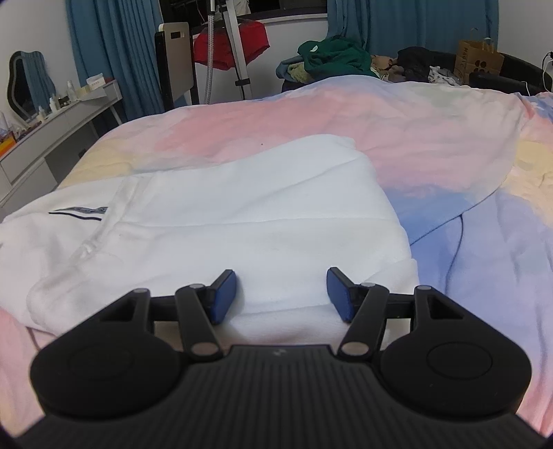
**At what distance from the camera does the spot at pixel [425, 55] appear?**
1024mm.

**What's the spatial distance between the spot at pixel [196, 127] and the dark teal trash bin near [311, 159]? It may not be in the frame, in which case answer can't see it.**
can't see it

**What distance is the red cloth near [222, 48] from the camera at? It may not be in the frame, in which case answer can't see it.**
1127mm.

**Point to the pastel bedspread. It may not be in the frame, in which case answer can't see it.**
[414, 137]

